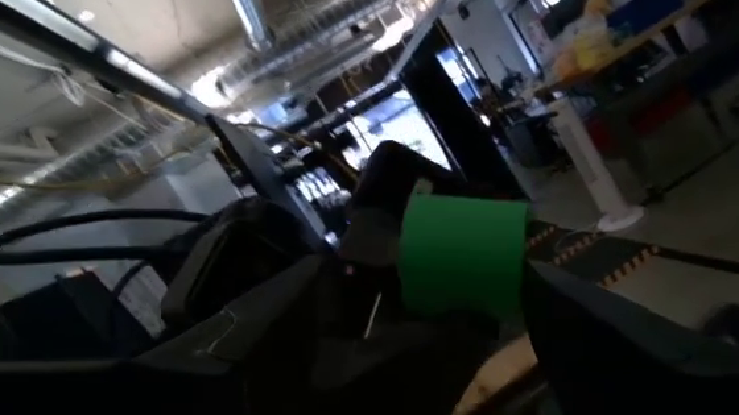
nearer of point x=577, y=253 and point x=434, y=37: point x=577, y=253
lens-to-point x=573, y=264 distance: 2.60 m
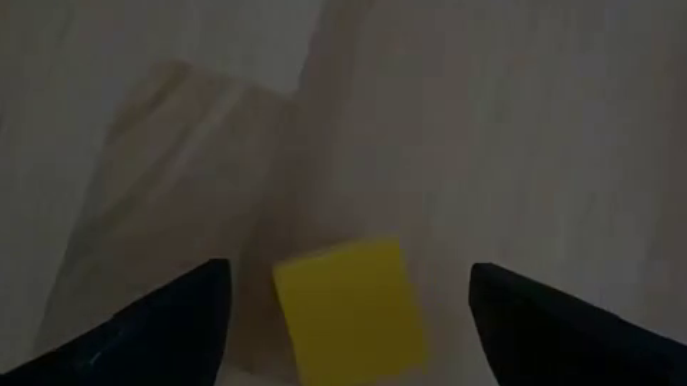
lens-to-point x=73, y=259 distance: 0.12 m
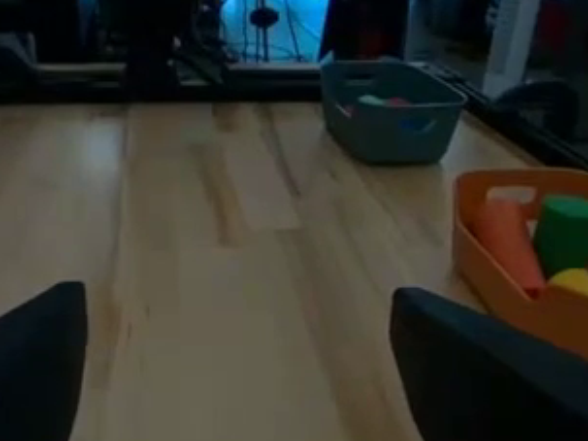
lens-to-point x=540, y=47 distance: 3.29 m
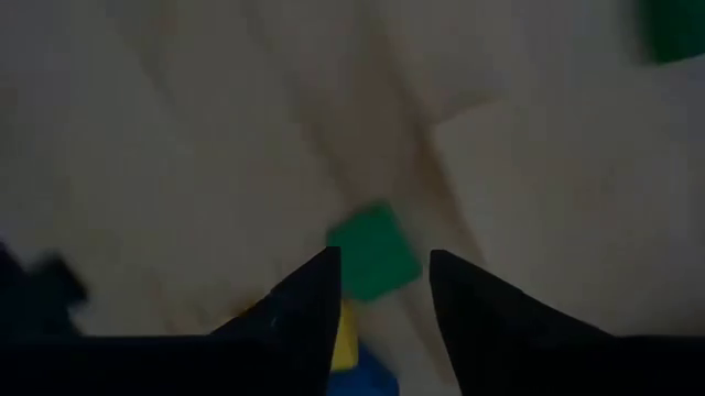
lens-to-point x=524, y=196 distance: 0.16 m
